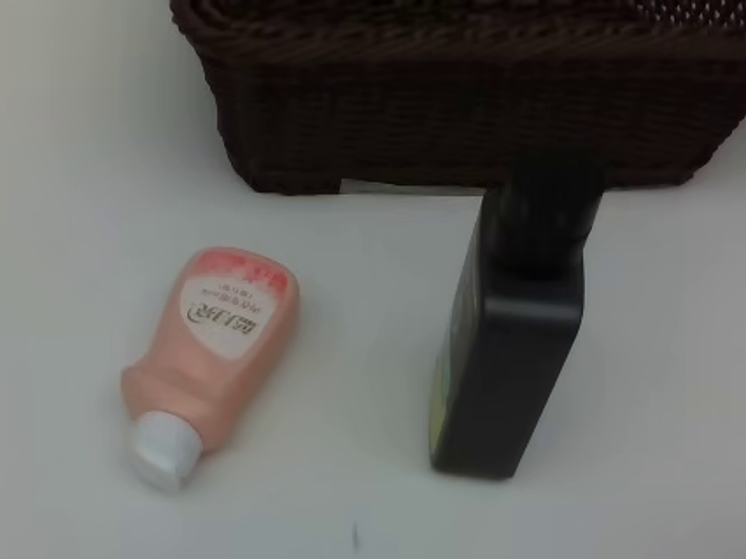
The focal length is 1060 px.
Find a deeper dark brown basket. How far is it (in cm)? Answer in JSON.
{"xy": [475, 121], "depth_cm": 48.7}
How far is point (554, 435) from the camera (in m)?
0.448
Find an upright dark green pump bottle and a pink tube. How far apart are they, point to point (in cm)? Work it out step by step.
Upright dark green pump bottle: at (508, 353), depth: about 36.0 cm
Pink tube: at (212, 360), depth: about 42.7 cm
Gap in the image plane: about 10.2 cm
Depth gap = 42.7 - 36.0 = 6.7 cm
Distance = sqrt(gap in the image plane^2 + depth gap^2) = sqrt(10.2^2 + 6.7^2) = 12.2 cm
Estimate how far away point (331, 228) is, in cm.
51.5
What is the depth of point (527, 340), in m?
0.353
